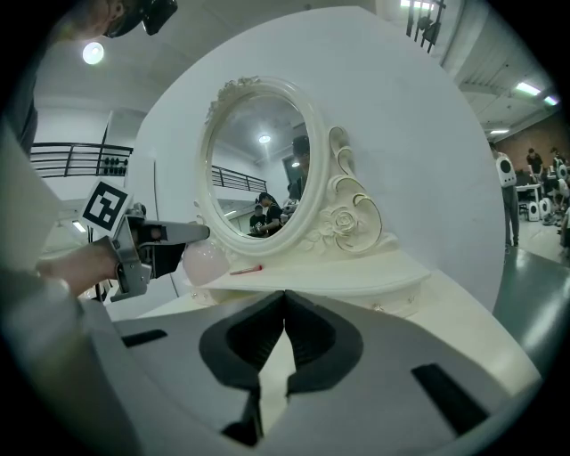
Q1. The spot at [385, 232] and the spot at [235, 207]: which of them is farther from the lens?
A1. the spot at [235, 207]

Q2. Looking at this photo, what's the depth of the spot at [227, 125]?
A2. about 45.7 centimetres

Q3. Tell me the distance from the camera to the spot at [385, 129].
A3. about 24.4 centimetres

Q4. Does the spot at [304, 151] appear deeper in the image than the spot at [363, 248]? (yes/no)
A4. yes

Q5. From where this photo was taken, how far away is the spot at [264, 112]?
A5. about 38.7 centimetres

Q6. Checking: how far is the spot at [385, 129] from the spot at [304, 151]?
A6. about 22.1 centimetres

